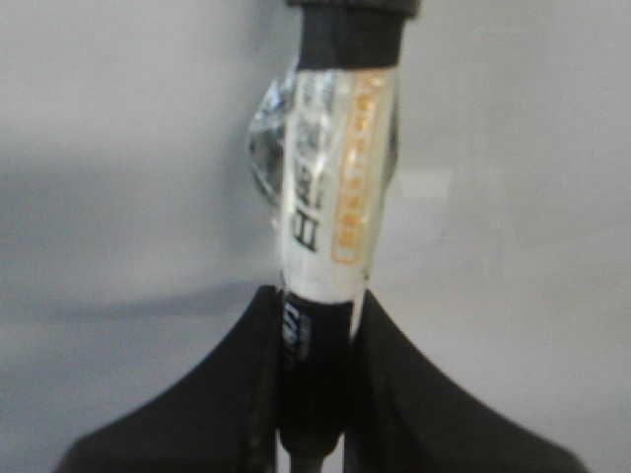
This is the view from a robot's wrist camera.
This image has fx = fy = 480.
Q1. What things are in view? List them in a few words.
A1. Gripper fingers, a marker, a shiny object behind it, a pale grey background

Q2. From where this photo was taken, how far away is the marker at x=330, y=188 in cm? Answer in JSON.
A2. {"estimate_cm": 9}

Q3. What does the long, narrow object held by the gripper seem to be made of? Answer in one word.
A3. Plastic

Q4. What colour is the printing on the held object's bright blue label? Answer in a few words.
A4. The label is white, not blue; its printing is black and orange.

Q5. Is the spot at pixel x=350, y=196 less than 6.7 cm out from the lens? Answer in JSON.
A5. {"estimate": false}

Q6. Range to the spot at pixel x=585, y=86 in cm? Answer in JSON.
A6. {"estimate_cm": 11}

